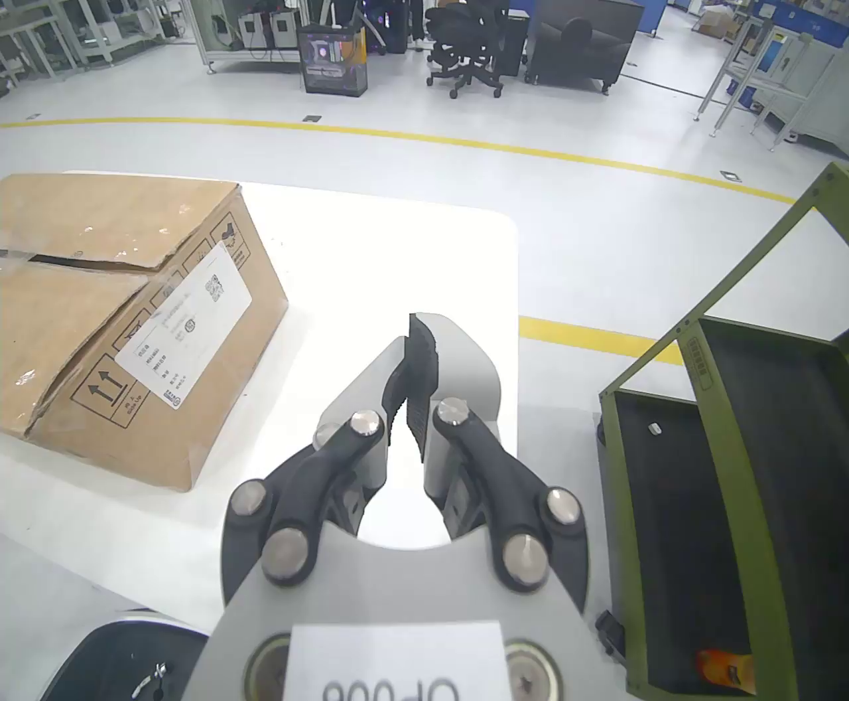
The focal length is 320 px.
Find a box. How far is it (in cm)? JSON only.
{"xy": [101, 259], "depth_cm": 20.9}
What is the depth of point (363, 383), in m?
0.104
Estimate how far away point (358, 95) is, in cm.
224.7
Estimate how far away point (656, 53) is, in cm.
331.9
